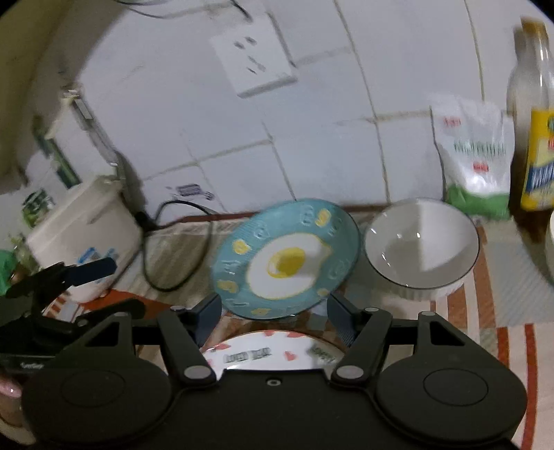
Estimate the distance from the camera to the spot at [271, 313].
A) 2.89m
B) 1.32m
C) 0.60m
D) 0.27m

D) 0.27m

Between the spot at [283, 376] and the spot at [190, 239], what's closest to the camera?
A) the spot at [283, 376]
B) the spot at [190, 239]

A) the spot at [283, 376]

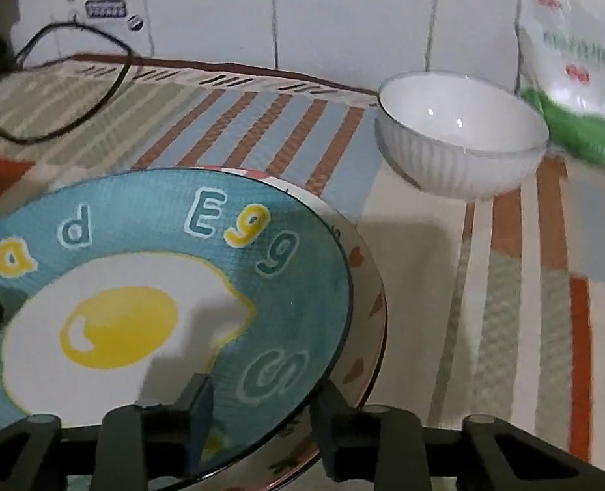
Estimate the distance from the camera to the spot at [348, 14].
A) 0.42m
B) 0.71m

A) 0.42m

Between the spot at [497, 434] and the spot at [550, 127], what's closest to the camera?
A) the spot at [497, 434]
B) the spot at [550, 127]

A) the spot at [497, 434]

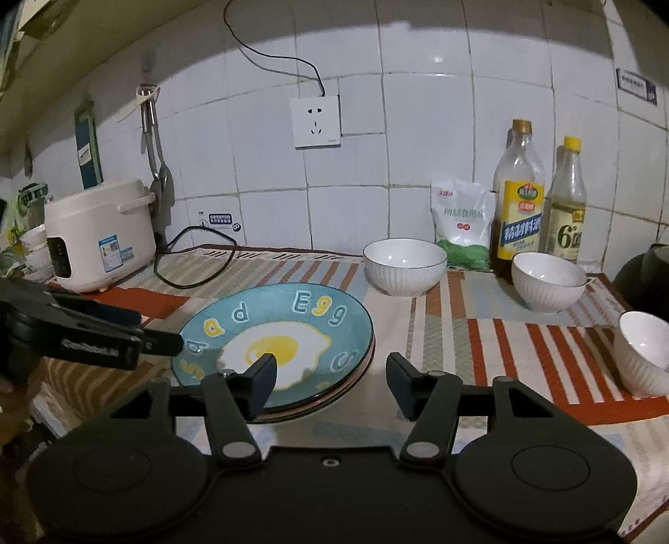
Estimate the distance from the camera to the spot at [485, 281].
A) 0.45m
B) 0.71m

A) 0.45m

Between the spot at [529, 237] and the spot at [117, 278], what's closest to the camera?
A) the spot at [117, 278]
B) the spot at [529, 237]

B) the spot at [529, 237]

